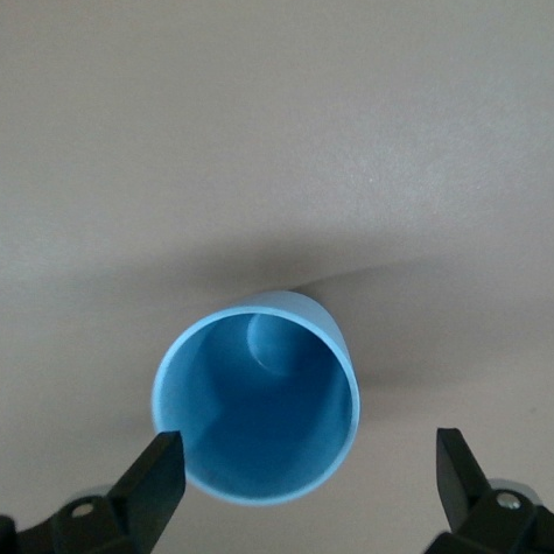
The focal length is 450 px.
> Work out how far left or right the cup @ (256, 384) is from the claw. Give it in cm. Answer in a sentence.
The left/right displacement of the cup @ (256, 384) relative to the tool tip is 3.7 centimeters left.
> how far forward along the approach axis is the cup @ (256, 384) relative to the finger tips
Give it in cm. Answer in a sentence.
Measured along the approach axis, the fingertips are short of the cup @ (256, 384) by 9.6 centimeters.
